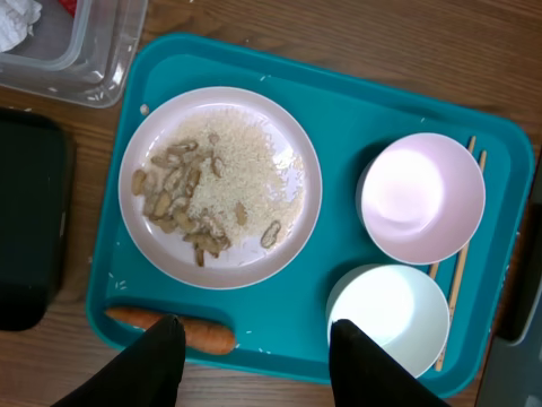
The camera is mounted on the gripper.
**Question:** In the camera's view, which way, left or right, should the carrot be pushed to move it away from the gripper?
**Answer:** left

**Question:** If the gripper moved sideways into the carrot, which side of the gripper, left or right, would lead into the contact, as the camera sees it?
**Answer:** left

